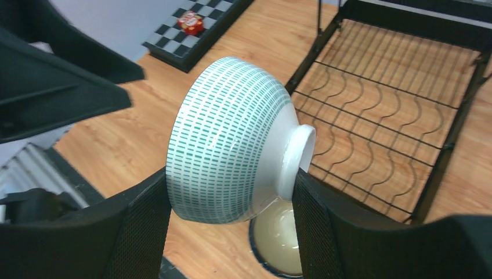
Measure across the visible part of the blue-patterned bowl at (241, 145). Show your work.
Actual span ~ 8.9 cm
Edges: (209, 222), (270, 74)
Apparent span = sqrt((270 - 209)**2 + (222 - 74)**2) = 160 px
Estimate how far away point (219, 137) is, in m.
0.118
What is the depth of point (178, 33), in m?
0.660
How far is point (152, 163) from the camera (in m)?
0.539
